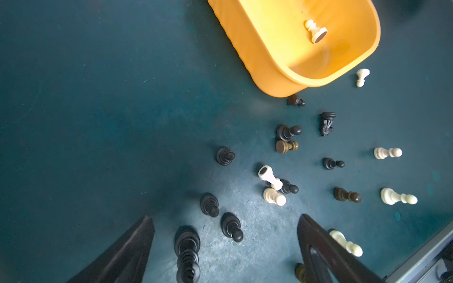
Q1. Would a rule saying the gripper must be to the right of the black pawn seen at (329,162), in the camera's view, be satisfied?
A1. no

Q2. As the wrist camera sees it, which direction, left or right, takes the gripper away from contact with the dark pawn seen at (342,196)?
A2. left

